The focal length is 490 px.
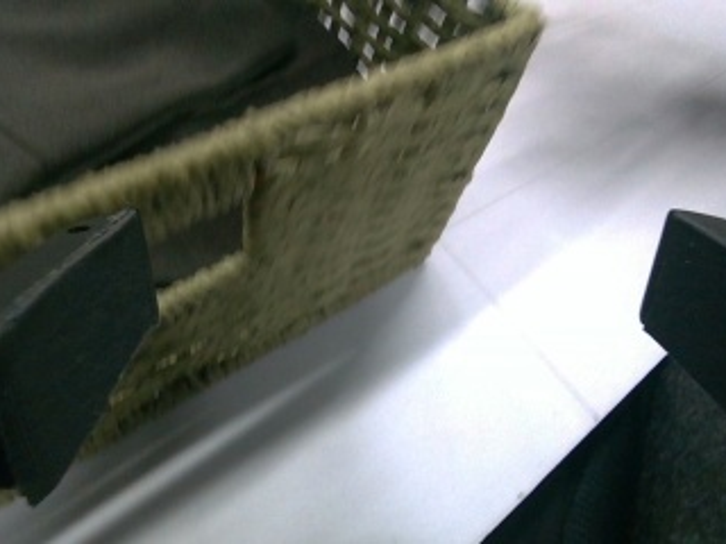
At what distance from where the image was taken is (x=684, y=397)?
0.204 meters

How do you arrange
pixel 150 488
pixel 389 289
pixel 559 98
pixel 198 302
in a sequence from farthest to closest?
pixel 559 98, pixel 389 289, pixel 150 488, pixel 198 302

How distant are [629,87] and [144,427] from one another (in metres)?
0.360

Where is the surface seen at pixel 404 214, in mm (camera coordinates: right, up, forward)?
(15, 20, 175)

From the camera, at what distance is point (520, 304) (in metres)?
0.225

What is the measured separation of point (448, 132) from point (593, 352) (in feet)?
0.440

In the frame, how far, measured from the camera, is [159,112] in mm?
174

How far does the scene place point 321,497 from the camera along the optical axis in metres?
0.167

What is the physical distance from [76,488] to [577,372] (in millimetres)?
194

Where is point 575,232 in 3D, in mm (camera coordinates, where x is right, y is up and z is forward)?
(111, 21, 256)

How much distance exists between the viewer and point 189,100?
18.0 cm

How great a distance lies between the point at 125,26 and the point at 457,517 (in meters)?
0.220

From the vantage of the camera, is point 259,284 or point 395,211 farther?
point 395,211

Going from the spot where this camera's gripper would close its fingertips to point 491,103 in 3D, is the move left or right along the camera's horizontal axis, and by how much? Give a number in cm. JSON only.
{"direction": "right", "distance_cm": 3.2}

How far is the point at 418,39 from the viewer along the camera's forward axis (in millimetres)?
164

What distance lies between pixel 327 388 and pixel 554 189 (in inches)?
6.71

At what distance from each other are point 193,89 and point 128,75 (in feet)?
0.079

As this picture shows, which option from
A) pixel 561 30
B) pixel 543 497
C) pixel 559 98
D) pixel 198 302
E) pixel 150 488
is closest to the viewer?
pixel 198 302

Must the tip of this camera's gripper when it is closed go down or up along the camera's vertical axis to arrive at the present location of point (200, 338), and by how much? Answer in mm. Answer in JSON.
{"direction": "down", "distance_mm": 25}

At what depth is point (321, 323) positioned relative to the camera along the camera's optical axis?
0.660 feet

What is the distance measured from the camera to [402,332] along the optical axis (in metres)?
0.207

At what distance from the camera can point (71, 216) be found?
0.077 m

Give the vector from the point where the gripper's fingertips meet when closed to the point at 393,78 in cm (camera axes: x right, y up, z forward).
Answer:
(0.1, 3.9, 0.2)

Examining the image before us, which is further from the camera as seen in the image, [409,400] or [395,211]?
[409,400]

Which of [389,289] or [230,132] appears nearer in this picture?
[230,132]

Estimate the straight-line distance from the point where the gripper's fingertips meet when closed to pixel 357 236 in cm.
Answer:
5.8

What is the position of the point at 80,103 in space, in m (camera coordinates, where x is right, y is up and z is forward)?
(-0.097, 0.058, 0.169)
